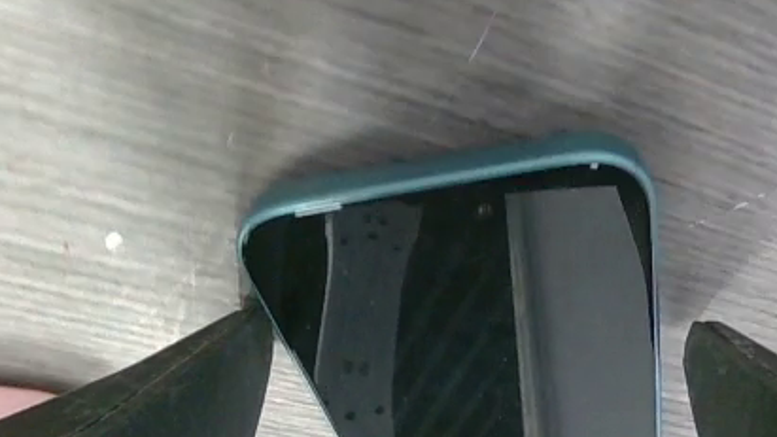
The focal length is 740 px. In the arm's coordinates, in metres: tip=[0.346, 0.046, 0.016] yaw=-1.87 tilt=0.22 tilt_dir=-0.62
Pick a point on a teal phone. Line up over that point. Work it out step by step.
Teal phone: at (466, 379)
Spot straight below the gripper: (473, 334)
Gap right in the image ≈ -0.001 m
Gap up in the image ≈ -0.010 m
Image right, in the arm's axes = (cos(yaw), sin(yaw)) = (cos(-1.87), sin(-1.87)) = (-0.295, -0.956)
Image up, in the arm's axes = (-sin(yaw), cos(yaw)) = (0.956, -0.295)
Move = gap right × image right + gap up × image up = -0.001 × (-0.295, -0.956) + (-0.010) × (0.956, -0.295) = (-0.009, 0.004) m
Goal = tip + move = (0.346, 0.046) + (-0.009, 0.004) = (0.337, 0.050) m
Length of the move = √((-0.009)² + 0.004²) = 0.010 m
Lined up to begin with (within 0.02 m)? 0.010 < 0.02, so yes
